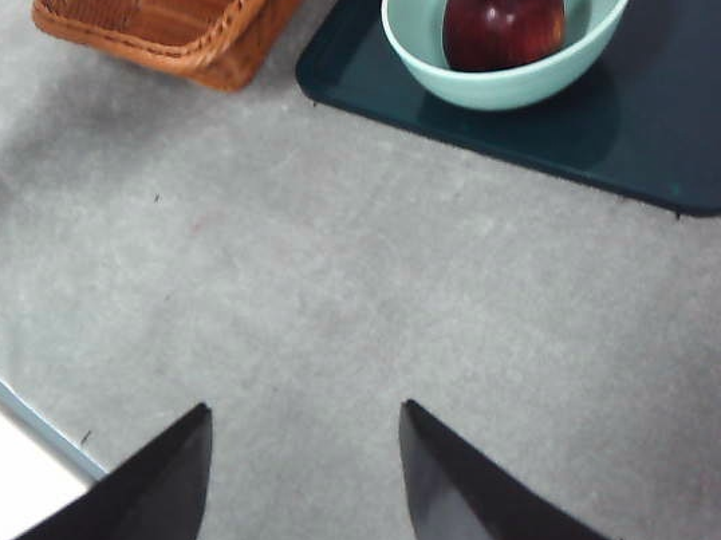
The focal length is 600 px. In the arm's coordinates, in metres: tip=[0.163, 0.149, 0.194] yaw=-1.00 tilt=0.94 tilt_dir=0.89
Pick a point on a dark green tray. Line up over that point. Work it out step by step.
Dark green tray: pixel (633, 130)
Spot straight below the gripper: (458, 523)
Gap right in the image ≈ 0.109 m
Gap up in the image ≈ 0.179 m
Image right, in the arm's axes = (cos(yaw), sin(yaw)) = (cos(-1.00), sin(-1.00)) = (0.540, -0.841)
Image up, in the arm's axes = (-sin(yaw), cos(yaw)) = (0.841, 0.540)
Move = gap right × image right + gap up × image up = 0.109 × (0.540, -0.841) + 0.179 × (0.841, 0.540) = (0.209, 0.005) m
Goal = tip + move = (0.163, 0.149) + (0.209, 0.005) = (0.372, 0.154) m
Length of the move = √(0.209² + 0.005²) = 0.209 m
Already lined up (within 0.02 m)? 0.209 ≥ 0.02, so no
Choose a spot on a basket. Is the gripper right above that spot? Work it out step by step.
Basket: pixel (199, 18)
Spot straight below the gripper: (458, 523)
Gap right in the image ≈ -0.144 m
Gap up in the image ≈ 0.354 m
Image right, in the arm's axes = (cos(yaw), sin(yaw)) = (cos(-1.00), sin(-1.00)) = (0.540, -0.841)
Image up, in the arm's axes = (-sin(yaw), cos(yaw)) = (0.841, 0.540)
Move = gap right × image right + gap up × image up = -0.144 × (0.540, -0.841) + 0.354 × (0.841, 0.540) = (0.220, 0.312) m
Goal = tip + move = (0.163, 0.149) + (0.220, 0.312) = (0.383, 0.461) m
Length of the move = √(0.220² + 0.312²) = 0.382 m
Lined up (within 0.02 m)? 0.382 ≥ 0.02, so no
